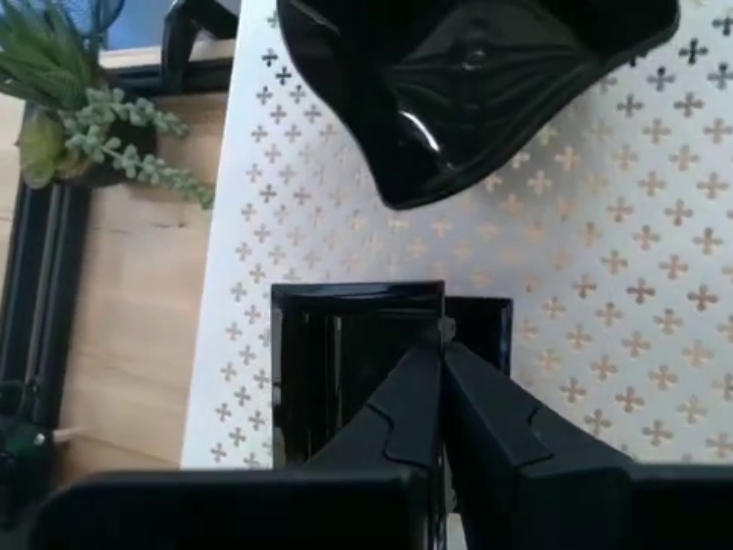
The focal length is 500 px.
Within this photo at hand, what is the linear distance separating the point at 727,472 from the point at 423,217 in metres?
0.143

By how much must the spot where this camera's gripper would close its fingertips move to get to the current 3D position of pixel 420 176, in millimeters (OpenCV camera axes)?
(-2, -46, 31)

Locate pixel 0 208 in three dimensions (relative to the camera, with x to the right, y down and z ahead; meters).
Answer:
(-0.380, -0.069, 0.534)

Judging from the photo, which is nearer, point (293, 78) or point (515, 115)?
point (515, 115)

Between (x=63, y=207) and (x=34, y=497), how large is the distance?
260mm

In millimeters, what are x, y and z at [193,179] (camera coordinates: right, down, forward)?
(-141, -78, 412)

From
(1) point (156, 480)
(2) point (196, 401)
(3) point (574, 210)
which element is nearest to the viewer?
(1) point (156, 480)

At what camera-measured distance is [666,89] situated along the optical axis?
14.2 cm

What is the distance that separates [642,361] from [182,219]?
1.240 feet

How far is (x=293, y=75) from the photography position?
7.88 inches

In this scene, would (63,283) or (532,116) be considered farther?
(63,283)

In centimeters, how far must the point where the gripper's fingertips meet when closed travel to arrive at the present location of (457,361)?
1.7

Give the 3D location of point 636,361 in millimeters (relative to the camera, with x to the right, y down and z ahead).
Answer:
(79, 25, 140)

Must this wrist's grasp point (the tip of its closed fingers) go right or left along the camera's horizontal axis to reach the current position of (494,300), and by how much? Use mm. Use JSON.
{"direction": "right", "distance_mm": 20}

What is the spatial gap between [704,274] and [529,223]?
0.170 feet

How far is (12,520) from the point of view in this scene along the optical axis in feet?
1.477

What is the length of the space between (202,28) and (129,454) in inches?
14.34

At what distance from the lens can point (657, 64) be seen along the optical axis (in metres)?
0.144

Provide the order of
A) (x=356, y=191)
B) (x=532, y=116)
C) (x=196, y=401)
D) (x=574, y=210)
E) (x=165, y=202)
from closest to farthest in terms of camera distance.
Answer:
(x=532, y=116) < (x=574, y=210) < (x=356, y=191) < (x=196, y=401) < (x=165, y=202)

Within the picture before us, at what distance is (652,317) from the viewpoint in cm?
13.9

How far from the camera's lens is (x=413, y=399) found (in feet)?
0.248

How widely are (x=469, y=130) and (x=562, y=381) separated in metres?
0.080

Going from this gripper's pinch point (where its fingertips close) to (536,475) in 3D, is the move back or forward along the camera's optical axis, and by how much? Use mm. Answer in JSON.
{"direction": "back", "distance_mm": 56}

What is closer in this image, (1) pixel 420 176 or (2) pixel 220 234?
(1) pixel 420 176

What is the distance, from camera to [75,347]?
47.1 centimetres

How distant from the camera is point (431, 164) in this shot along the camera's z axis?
0.141 m

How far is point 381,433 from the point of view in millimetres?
65
